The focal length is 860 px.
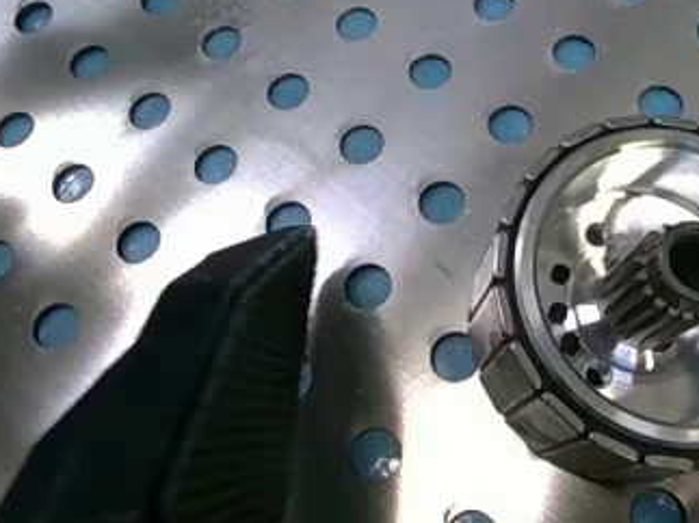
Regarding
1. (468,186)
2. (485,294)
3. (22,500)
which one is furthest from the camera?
(468,186)

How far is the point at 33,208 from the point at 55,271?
0.011 meters

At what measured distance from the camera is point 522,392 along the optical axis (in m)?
0.087

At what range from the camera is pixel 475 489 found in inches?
4.04

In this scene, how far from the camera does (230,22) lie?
0.134m

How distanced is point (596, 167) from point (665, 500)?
4.0 centimetres

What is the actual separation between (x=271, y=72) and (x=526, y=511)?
72mm

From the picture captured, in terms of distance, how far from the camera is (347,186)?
0.120 m

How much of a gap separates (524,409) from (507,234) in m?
0.019

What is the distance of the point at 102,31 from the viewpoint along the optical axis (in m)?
0.139

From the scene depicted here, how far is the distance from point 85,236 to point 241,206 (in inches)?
0.89

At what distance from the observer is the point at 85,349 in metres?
0.120

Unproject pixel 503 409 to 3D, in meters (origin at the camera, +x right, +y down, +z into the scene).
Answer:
(0.018, 0.017, 0.100)

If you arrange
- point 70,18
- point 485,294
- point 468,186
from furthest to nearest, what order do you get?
1. point 70,18
2. point 468,186
3. point 485,294

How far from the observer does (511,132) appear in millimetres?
119

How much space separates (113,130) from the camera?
13.1cm

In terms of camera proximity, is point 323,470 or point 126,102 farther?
point 126,102

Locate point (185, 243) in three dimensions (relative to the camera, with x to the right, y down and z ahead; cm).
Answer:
(-2.2, -0.3, 12.2)

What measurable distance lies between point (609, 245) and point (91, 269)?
0.073 meters

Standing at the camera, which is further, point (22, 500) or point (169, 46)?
point (169, 46)

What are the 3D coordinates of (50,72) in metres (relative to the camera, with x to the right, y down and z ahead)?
(-0.047, -0.030, 0.138)

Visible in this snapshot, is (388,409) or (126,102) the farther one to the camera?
(126,102)

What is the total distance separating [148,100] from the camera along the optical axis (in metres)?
0.133
